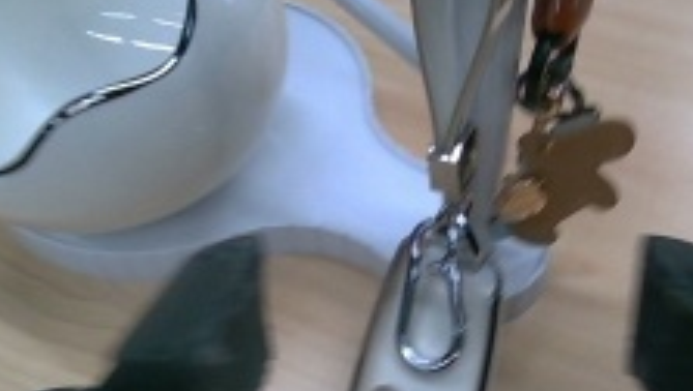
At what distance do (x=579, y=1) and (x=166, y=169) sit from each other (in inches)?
4.99

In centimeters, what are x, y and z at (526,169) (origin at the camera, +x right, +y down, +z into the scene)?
(5.3, -0.8, 19.7)

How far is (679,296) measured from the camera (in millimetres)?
79

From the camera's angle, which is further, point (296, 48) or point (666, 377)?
point (296, 48)

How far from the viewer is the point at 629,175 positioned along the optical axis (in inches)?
10.59

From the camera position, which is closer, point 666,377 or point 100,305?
point 666,377

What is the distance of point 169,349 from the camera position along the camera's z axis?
0.069m

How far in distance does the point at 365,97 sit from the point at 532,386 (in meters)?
0.143

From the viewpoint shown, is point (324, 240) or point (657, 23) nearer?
point (324, 240)

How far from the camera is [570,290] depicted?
0.235m

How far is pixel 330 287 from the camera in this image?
0.813ft

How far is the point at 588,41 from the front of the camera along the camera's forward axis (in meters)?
0.330

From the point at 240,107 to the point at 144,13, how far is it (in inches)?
3.42

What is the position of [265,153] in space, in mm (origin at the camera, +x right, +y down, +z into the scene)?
(-32, -16, 278)

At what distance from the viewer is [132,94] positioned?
192mm

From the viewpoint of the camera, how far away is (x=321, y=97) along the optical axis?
299 millimetres

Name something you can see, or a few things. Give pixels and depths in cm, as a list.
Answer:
- brown gingerbread charm (570, 169): 19.9 cm
- white key fob (433, 373): 19.9 cm
- post (461, 17): 16.6 cm

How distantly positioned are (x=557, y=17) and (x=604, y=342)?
117mm
